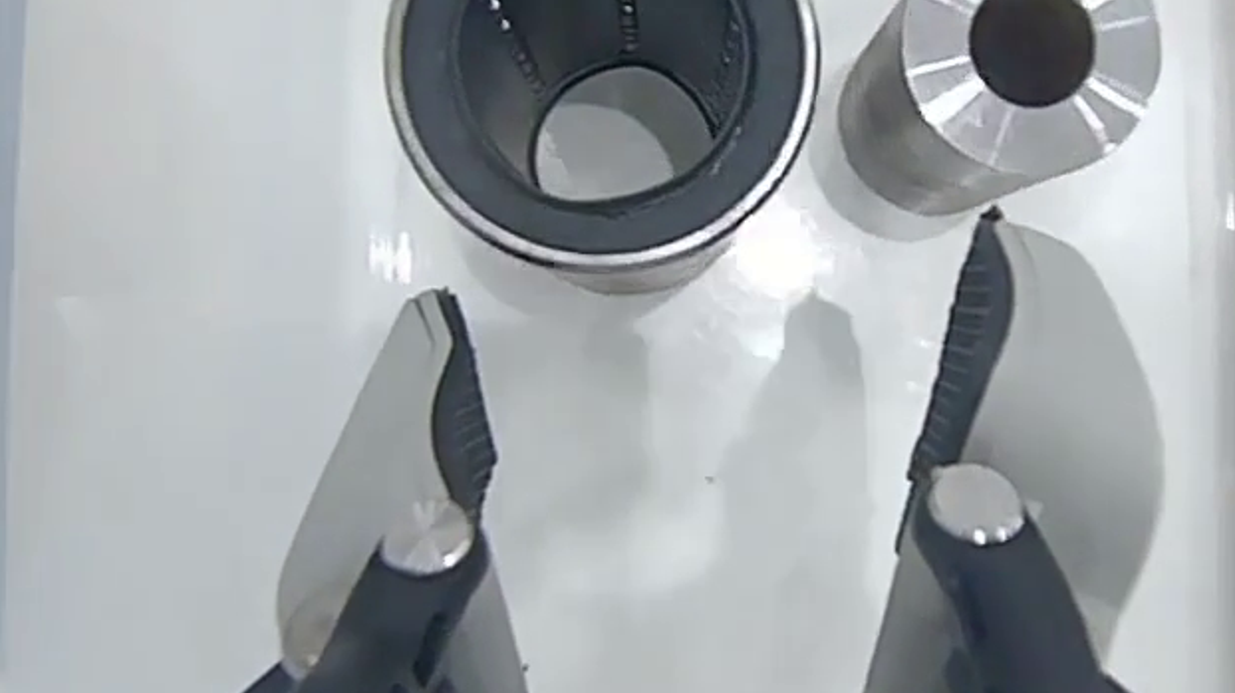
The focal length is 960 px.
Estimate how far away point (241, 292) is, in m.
0.163
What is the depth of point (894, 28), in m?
0.136
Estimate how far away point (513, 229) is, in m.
0.110
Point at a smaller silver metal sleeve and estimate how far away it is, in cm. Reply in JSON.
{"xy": [1003, 92], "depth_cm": 13.5}
